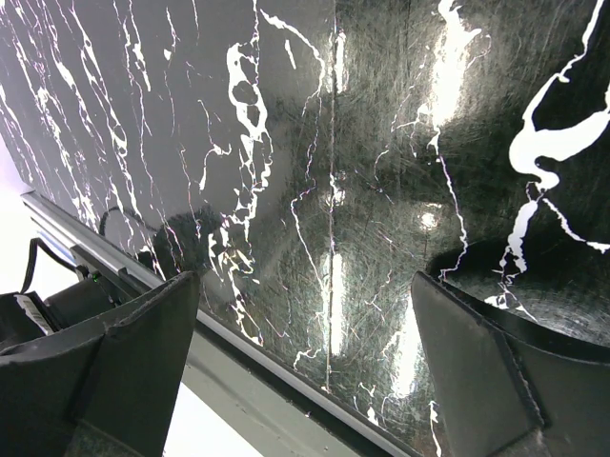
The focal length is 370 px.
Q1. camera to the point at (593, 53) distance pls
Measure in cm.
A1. Roughly 9.2 cm

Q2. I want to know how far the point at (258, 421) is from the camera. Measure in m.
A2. Roughly 0.336 m

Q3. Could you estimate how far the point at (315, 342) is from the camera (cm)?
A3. Roughly 22.7 cm

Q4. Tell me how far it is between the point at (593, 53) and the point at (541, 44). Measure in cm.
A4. Roughly 1.2 cm

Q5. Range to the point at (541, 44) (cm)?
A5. Roughly 9.7 cm

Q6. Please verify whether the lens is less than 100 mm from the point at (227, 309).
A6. No

